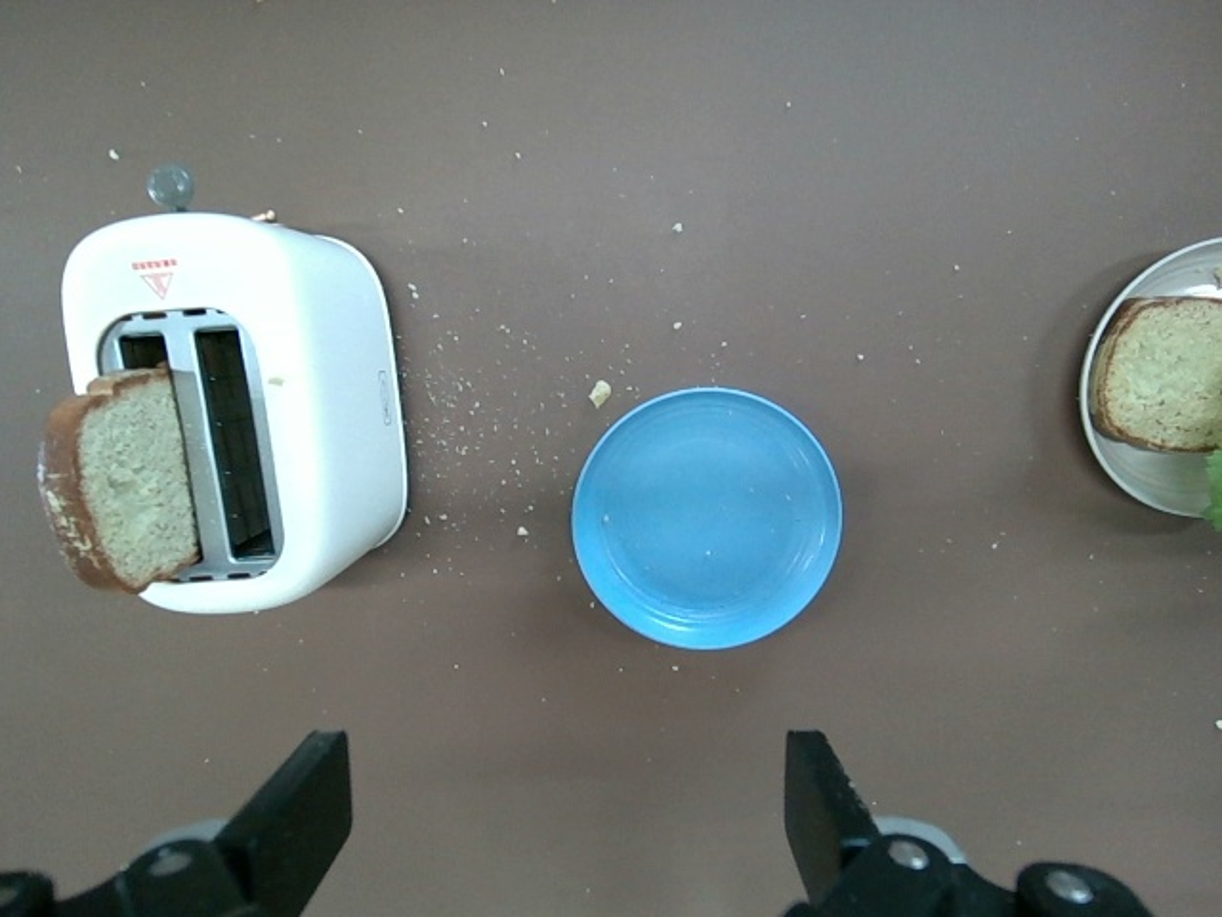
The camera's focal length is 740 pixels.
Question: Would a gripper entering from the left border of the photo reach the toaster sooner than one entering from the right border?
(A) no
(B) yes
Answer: (B) yes

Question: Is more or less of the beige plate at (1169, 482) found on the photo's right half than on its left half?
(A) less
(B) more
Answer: (B) more

